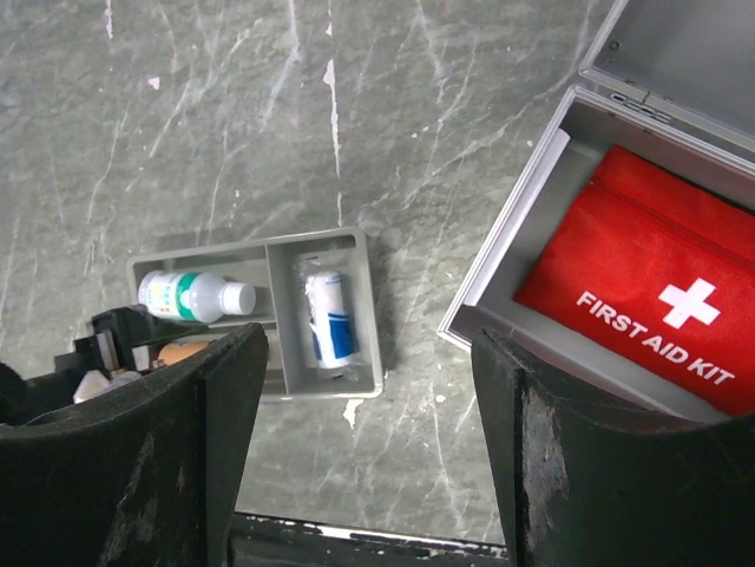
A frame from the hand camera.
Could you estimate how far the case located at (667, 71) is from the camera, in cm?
25.4 centimetres or so.
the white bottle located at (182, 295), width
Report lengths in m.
It's about 0.042 metres across.
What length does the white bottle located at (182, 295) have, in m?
0.107 metres or so.
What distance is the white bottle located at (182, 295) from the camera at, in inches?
Roughly 16.0 inches from the viewpoint.
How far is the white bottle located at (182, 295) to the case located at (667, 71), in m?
About 0.391 metres.
